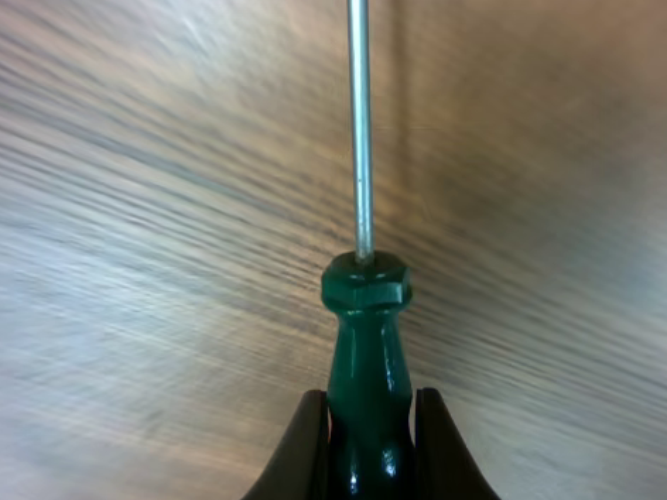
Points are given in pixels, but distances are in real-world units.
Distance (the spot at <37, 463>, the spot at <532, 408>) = 5.7 in
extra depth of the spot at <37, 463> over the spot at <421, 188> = 1.2 in
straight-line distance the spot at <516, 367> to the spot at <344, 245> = 2.4 in
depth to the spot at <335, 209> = 4.4 in
